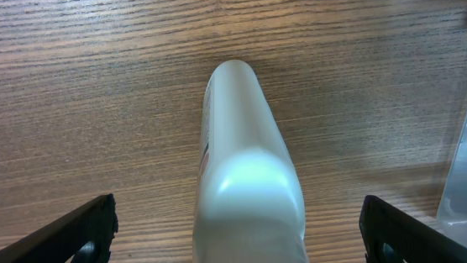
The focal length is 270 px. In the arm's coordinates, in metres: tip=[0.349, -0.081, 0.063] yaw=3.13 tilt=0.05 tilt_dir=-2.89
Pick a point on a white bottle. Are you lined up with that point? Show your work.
White bottle: pixel (249, 213)
Going straight down, the gripper lands at: (233, 114)
Gap right in the image: about 0.003 m
Gap up in the image: about 0.019 m (as if seen from straight overhead; perspective puts the point's pixel below the landing spot)
Image right, in the arm's axes = (cos(yaw), sin(yaw)) = (cos(3.13), sin(3.13)) = (-1.000, 0.012)
Image up, in the arm's axes = (-sin(yaw), cos(yaw)) = (-0.012, -1.000)
Move = gap right * image right + gap up * image up = 0.003 * (-1.000, 0.012) + 0.019 * (-0.012, -1.000) = (-0.003, -0.019) m
New position = tip + move = (0.349, -0.081) + (-0.003, -0.019) = (0.346, -0.100) m
Length of the move = sqrt((-0.003)^2 + (-0.019)^2) = 0.019 m
Lined up (within 0.02 m)? 0.019 < 0.02, so yes
